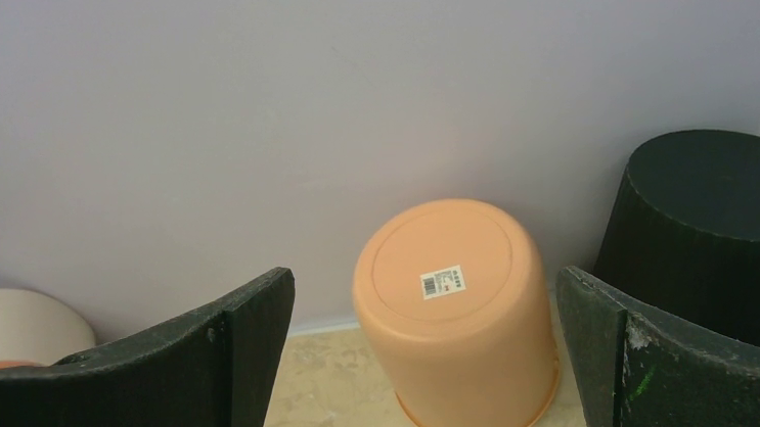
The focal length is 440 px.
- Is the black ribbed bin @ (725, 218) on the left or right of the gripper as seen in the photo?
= right
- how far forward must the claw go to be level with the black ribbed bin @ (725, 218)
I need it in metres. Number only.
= 0.17
